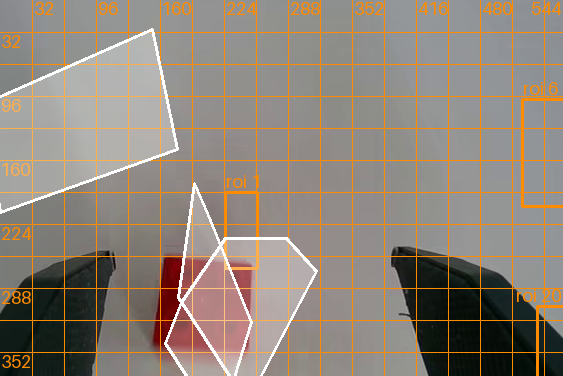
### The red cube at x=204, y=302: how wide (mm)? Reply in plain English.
Approximately 31 millimetres.

